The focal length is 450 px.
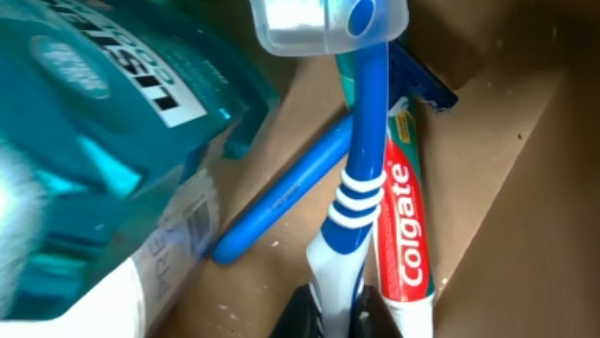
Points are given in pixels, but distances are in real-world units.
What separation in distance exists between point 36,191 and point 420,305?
142 millimetres

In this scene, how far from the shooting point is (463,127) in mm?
172

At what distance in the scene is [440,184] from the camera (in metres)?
0.179

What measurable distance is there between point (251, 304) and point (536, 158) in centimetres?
13.5

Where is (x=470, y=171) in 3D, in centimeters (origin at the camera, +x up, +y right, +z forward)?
(-0.1, 6.9, 17.6)

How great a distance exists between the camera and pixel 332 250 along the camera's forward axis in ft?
0.285

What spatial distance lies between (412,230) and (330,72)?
0.069 meters

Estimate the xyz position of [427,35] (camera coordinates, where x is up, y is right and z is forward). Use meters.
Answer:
(0.051, 0.049, 0.164)

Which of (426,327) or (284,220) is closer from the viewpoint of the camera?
(426,327)

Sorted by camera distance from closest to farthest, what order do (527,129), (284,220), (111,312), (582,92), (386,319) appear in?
(386,319) < (111,312) < (582,92) < (527,129) < (284,220)

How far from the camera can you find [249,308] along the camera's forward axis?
206mm

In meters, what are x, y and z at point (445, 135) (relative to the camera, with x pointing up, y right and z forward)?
(0.013, 0.058, 0.173)

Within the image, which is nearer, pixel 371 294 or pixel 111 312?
pixel 371 294

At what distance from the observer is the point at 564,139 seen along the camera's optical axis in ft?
0.480

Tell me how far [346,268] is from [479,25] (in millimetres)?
120

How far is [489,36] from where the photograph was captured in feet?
0.529

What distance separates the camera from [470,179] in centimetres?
17.7

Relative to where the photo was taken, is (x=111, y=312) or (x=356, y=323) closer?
(x=356, y=323)

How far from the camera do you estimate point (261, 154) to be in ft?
0.610

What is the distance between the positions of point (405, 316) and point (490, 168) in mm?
68

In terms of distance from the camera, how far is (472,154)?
0.174 metres

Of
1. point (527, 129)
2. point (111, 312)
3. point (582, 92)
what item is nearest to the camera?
point (111, 312)

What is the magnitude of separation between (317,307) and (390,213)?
85 mm
